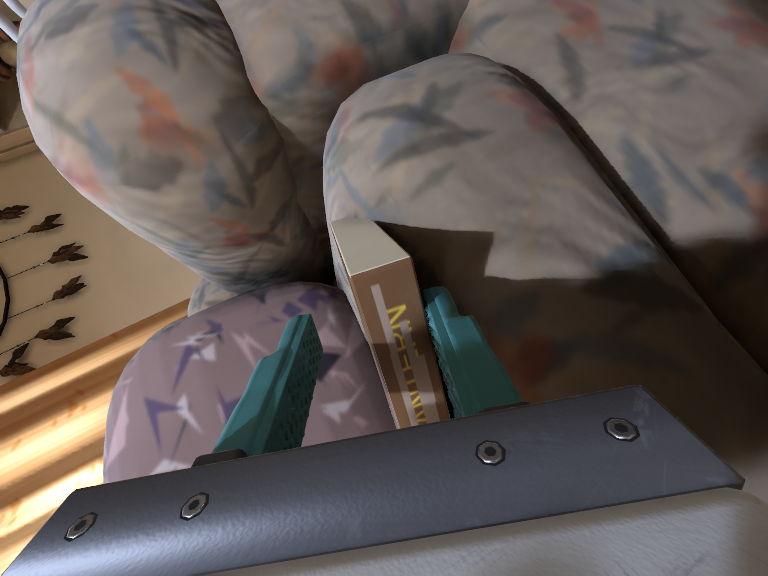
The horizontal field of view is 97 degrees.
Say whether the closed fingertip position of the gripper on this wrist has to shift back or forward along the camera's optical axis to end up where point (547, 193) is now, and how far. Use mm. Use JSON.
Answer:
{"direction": "forward", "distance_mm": 25}

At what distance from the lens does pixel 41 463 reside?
108.6 centimetres

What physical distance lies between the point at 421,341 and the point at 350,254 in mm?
46

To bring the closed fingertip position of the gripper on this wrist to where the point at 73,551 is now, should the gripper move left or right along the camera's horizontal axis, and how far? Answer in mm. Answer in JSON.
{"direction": "left", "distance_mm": 44}

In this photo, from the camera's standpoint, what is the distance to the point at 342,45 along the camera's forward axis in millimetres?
243

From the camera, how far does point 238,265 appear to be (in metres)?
0.36

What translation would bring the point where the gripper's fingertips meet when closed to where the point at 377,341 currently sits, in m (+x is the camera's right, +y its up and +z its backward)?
(0.003, -0.006, 0.021)

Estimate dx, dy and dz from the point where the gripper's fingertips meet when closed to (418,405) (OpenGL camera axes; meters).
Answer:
(0.021, -0.036, 0.005)

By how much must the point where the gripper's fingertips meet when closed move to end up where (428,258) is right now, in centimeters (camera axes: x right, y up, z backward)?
(2.8, 3.0, -2.1)

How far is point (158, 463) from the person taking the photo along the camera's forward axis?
312 millimetres

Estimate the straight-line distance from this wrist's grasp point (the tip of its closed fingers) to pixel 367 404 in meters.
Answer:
0.21

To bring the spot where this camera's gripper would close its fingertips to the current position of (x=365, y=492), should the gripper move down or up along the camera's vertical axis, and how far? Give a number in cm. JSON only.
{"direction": "down", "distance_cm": 1.8}

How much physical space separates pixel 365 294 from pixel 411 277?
0.02m

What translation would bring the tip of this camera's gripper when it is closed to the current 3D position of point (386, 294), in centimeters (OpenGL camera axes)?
(0.7, 1.2, 2.7)

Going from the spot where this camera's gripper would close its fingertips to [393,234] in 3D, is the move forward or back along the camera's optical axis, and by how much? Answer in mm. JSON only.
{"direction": "forward", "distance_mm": 33}

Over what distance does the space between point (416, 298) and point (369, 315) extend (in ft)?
0.06

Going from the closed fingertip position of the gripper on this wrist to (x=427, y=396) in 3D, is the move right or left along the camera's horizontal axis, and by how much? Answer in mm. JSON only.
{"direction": "right", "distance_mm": 24}

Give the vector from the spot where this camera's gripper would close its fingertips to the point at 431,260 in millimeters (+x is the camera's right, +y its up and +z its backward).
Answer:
(30, 28, -20)

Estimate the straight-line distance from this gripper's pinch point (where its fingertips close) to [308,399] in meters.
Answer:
0.04

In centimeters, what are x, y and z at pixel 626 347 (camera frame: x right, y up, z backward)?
(10.8, -2.7, -15.2)
